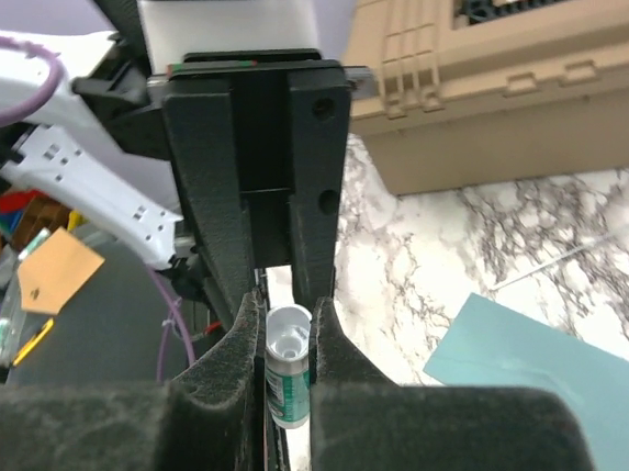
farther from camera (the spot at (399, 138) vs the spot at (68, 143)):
the spot at (399, 138)
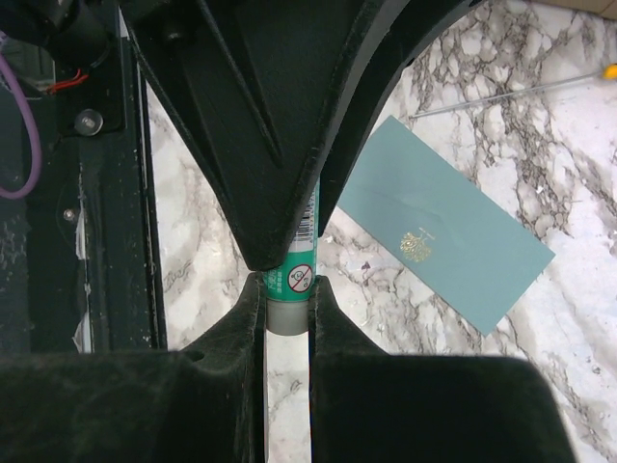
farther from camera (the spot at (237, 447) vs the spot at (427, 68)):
the spot at (427, 68)
